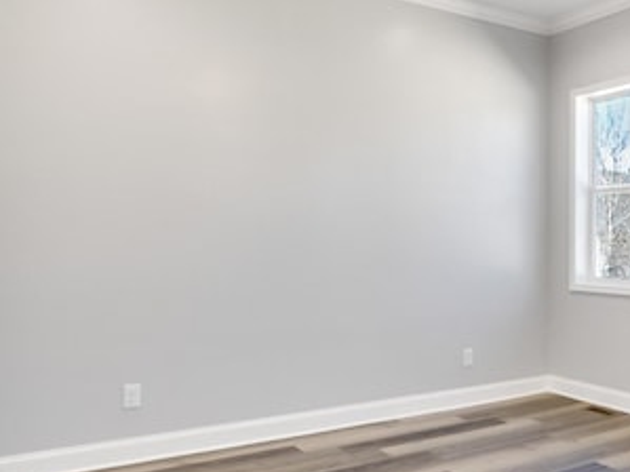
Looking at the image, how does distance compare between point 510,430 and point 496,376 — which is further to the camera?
point 496,376

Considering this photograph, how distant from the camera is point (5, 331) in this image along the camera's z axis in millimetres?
3552

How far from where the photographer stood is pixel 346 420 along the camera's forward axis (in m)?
4.26

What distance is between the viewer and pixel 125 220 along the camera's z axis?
3771 millimetres

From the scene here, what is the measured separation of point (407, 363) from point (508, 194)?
148cm

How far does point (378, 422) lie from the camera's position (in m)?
4.32

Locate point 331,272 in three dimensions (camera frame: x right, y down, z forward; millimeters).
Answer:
(125, 233, 4247)

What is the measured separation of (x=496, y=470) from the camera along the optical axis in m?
3.33

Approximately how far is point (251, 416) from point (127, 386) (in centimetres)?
71

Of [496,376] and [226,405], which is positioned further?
[496,376]

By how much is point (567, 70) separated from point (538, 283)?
1658 mm

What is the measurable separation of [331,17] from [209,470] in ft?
8.96

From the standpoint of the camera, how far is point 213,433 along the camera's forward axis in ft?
12.9

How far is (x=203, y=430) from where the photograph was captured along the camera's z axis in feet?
12.8

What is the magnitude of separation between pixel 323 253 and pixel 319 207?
0.95ft

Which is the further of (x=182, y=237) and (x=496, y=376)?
(x=496, y=376)

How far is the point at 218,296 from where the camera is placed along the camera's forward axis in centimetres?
396

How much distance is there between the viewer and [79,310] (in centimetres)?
369

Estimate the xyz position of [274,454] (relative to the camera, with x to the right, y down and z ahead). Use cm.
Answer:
(-20, 121, 380)

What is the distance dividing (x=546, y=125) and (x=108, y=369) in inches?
137

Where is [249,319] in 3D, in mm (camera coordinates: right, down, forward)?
(-351, 485, 4029)
